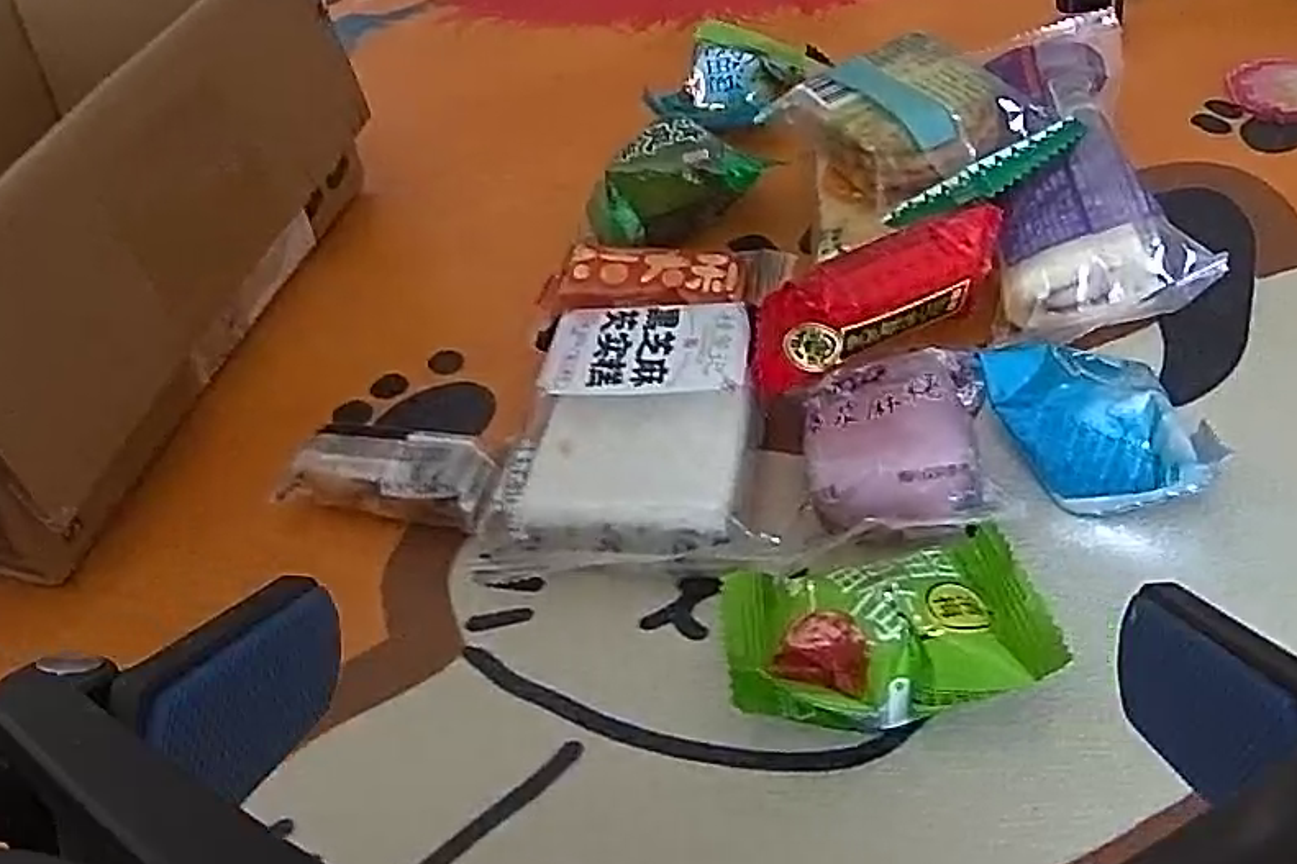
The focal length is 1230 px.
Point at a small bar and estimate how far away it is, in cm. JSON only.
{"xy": [394, 477], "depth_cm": 28.2}
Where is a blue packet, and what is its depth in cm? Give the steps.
Position in the image: (1091, 428)
Edges: (1025, 464), (1156, 377)
Apparent span = √((1156 - 1025)² + (464 - 377)²) = 157 px
Actual span ≈ 3.3 cm
Depth = focal length · actual span / apparent span = 1230 · 3.3 / 157 = 25.9 cm
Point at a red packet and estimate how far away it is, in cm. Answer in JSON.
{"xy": [878, 305], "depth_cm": 28.3}
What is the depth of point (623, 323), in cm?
29.2
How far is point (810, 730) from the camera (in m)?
0.231
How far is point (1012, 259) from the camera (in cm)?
30.5
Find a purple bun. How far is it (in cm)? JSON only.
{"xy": [886, 445], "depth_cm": 25.6}
